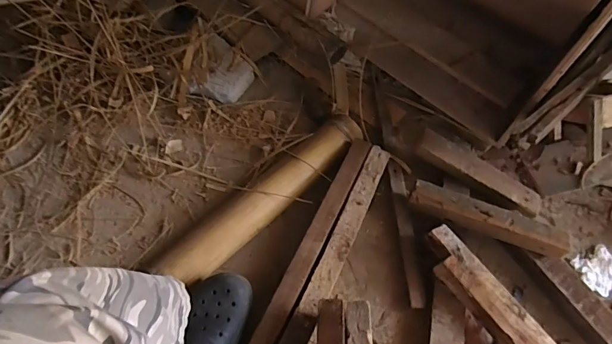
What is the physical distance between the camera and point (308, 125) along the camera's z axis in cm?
94.7

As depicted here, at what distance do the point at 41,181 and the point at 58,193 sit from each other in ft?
0.166

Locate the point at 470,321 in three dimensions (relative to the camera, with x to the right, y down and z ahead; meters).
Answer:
(0.310, 0.281, 0.760)

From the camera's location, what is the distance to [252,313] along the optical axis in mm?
729

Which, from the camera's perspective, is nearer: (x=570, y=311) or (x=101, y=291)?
(x=101, y=291)

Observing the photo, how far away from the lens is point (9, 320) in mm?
232

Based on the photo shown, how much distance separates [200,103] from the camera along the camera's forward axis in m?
0.980

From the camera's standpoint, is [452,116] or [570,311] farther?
[452,116]

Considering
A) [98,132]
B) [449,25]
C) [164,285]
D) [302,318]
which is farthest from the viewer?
[449,25]

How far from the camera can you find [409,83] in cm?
103.2

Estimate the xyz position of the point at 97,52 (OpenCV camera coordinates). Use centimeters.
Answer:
(-47.1, -27.1, 91.2)

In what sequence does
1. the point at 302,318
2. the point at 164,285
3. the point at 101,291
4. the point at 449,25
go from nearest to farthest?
the point at 101,291 < the point at 164,285 < the point at 302,318 < the point at 449,25

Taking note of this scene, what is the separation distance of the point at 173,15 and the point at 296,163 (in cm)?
59.6

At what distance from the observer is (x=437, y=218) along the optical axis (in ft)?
2.687

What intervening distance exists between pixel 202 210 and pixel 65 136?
0.364 metres

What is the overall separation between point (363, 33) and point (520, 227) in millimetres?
614

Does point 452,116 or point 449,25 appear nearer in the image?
point 452,116

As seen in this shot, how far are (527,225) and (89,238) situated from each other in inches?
33.23

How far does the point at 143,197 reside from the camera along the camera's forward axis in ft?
2.778

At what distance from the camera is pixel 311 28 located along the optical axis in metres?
0.963

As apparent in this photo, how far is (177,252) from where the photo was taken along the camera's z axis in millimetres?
762

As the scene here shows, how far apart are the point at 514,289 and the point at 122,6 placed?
1075 millimetres

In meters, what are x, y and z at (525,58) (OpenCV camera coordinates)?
(0.585, -0.303, 1.072)
